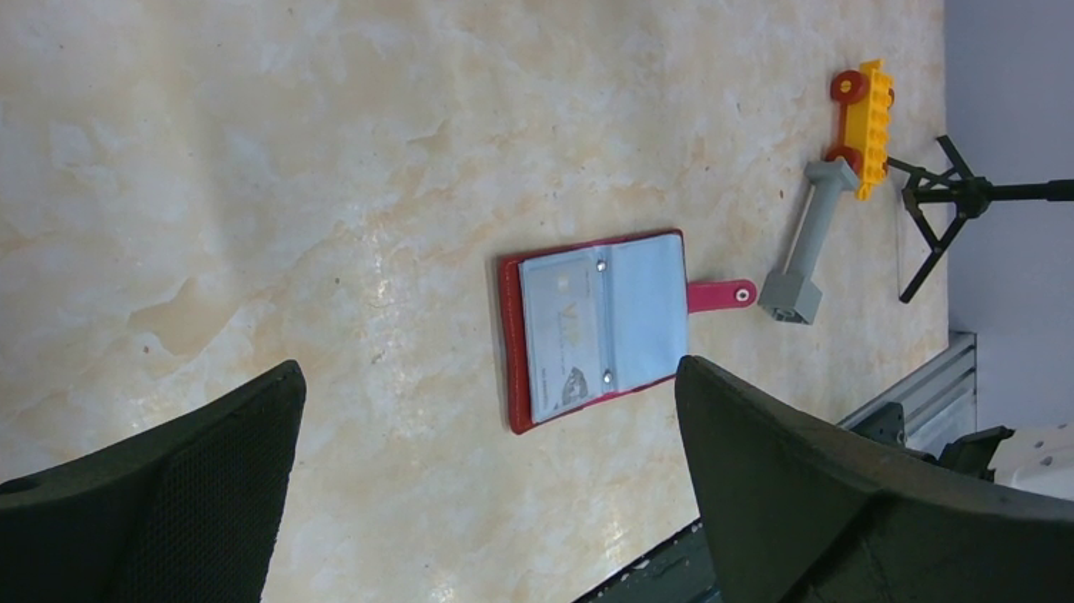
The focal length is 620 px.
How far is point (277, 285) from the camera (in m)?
0.28
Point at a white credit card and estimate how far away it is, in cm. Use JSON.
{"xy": [561, 278], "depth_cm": 36.5}
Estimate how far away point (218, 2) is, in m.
0.26
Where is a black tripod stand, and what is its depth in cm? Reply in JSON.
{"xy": [969, 191], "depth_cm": 56.5}
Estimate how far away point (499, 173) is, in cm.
34.6
